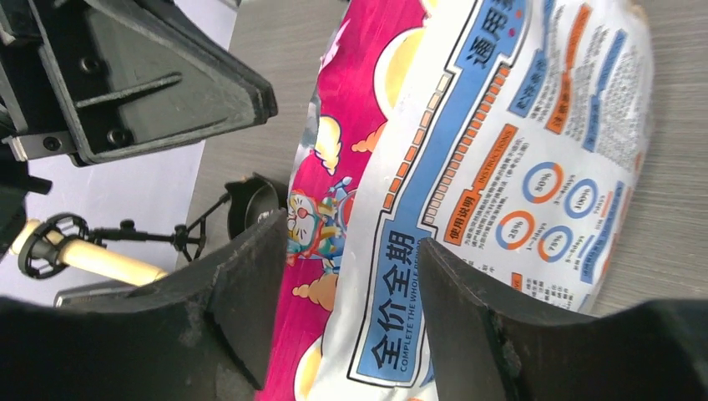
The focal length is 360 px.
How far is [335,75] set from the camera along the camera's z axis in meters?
0.15

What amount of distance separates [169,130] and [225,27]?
811mm

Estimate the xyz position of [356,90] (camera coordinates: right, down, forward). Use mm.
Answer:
(0, -48, 156)

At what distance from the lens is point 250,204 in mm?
605

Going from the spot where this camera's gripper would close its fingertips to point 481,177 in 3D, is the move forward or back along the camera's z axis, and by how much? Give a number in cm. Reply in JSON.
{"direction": "forward", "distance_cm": 3.2}

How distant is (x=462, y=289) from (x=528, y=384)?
1.23 inches

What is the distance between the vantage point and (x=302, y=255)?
0.522ft

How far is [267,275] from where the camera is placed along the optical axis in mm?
128

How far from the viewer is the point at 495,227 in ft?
0.64

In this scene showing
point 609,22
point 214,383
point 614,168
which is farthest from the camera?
point 614,168

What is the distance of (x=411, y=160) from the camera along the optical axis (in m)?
0.16

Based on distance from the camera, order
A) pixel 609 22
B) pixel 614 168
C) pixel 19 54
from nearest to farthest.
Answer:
pixel 19 54 < pixel 609 22 < pixel 614 168

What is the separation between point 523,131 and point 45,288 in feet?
2.83

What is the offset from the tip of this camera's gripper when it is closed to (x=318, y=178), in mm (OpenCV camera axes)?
(-14, -27, 12)

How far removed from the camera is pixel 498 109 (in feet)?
0.57

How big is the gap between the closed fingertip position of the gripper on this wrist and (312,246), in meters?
0.02

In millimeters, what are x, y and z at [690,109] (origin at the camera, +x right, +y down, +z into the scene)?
(287, -80, 307)

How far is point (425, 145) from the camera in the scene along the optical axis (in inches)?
6.44

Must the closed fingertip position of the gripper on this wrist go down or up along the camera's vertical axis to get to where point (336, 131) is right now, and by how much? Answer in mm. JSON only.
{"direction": "up", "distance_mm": 48}

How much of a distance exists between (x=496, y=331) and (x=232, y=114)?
113mm

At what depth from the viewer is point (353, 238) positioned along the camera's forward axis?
0.532 ft

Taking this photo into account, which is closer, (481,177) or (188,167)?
(481,177)

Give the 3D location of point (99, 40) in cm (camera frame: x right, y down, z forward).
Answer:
(-10.4, -6.6, 14.5)

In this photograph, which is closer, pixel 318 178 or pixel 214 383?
pixel 214 383

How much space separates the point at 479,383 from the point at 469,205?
12.0 cm

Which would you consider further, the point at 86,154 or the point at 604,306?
the point at 604,306

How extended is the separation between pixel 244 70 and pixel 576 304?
23.5cm
